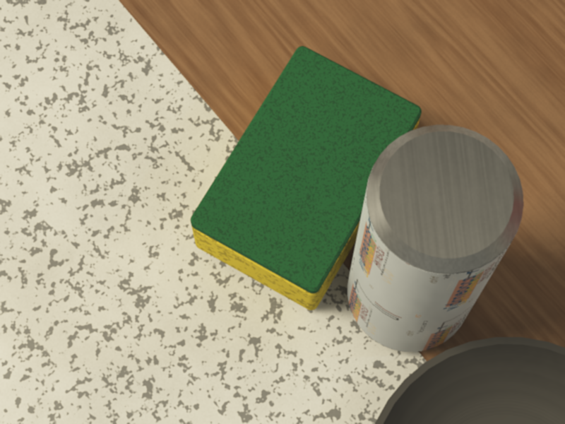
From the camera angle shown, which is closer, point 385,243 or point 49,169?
point 385,243

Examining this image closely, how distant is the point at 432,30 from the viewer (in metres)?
0.590

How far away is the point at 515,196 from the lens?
423mm

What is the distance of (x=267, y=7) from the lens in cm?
59.3

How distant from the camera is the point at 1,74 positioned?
583 millimetres

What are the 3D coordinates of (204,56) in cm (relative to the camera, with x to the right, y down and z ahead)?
(-3.6, -7.2, 58.5)

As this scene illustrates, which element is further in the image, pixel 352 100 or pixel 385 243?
pixel 352 100

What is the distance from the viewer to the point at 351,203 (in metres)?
0.525

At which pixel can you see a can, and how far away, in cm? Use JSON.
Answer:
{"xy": [431, 234], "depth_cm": 41.8}

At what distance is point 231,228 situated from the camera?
1.711 ft

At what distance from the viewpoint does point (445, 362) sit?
516 mm

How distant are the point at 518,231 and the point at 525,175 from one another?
0.027 m

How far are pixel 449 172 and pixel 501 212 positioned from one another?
22 millimetres

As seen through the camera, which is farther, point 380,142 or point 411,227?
point 380,142

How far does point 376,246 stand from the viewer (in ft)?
1.423

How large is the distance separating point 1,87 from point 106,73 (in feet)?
0.160

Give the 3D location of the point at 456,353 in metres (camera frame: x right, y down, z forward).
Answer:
(0.071, 0.058, 0.516)

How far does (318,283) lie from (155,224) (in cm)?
8.8
